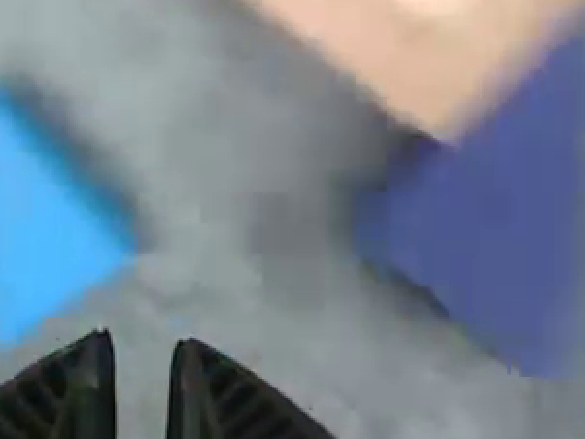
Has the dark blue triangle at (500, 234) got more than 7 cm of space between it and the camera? Yes
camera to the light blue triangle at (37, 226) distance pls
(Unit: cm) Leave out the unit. 13.4
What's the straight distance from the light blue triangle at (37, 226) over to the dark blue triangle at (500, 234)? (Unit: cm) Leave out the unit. 7.4
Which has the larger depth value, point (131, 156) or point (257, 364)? point (257, 364)
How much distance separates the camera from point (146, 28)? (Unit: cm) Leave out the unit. 13.2
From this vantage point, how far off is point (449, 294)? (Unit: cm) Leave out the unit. 15.5
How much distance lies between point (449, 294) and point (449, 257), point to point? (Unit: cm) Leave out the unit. 0.8
